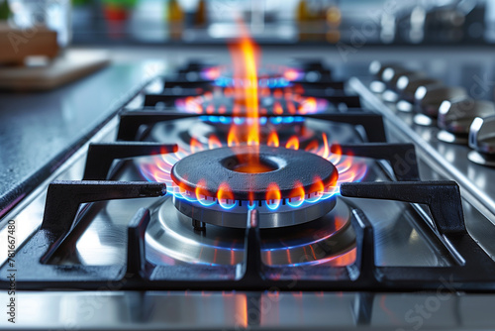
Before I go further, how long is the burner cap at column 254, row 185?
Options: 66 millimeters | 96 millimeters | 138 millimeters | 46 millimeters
96 millimeters

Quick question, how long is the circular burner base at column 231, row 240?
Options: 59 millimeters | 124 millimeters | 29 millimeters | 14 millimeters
124 millimeters

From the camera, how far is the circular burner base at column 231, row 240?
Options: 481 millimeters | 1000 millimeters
481 millimeters

